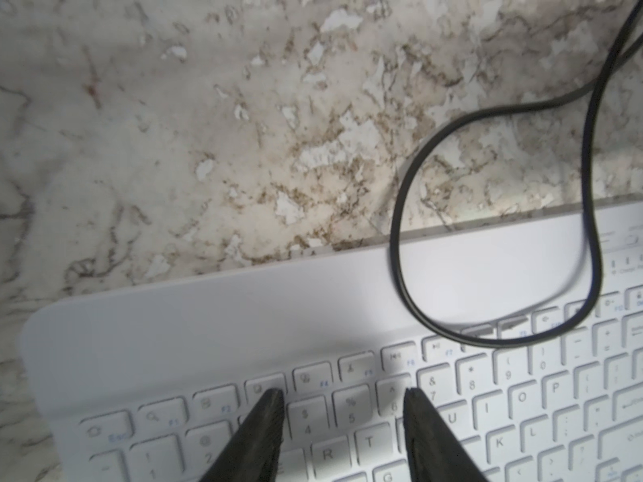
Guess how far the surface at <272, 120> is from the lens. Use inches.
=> 3.3
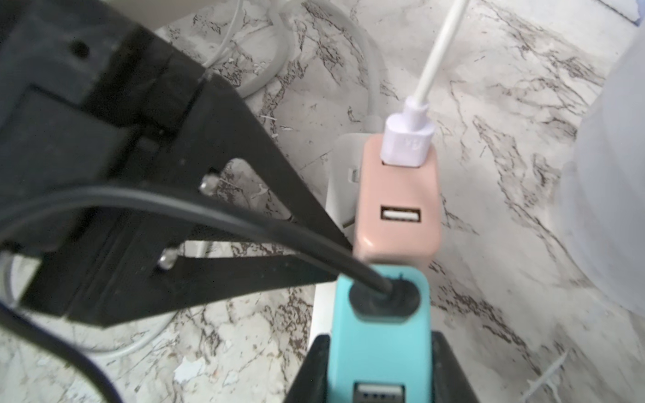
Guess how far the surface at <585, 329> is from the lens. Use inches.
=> 5.1
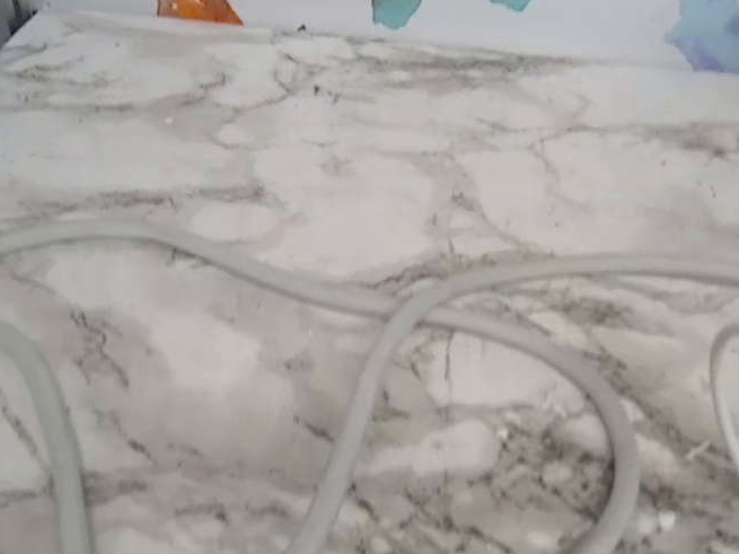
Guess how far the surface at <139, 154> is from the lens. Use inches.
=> 13.8
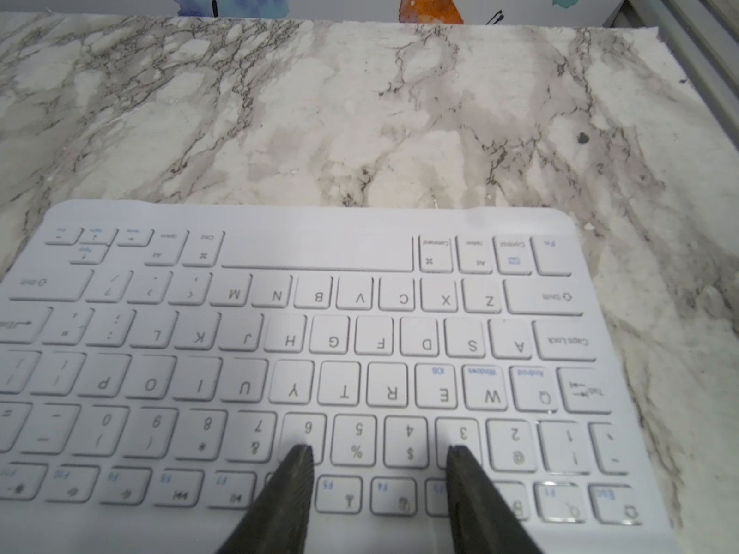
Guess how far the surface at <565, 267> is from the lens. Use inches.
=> 5.1
